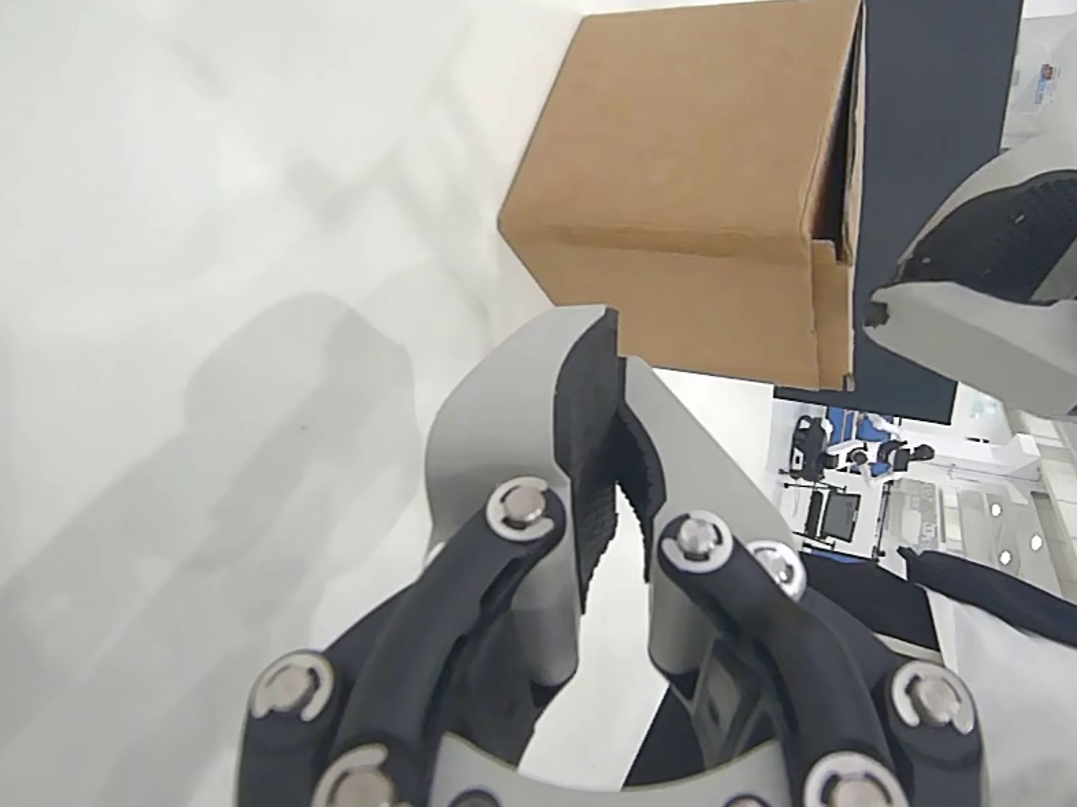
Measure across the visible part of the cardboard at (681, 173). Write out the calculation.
Actual span ≈ 10.5 cm
Endpoints: (671, 367), (691, 8)
Span in pixels = √((691 − 671)² + (367 − 8)²) = 360 px
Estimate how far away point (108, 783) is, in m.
0.10
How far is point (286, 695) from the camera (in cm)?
6.9
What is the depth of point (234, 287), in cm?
10.7
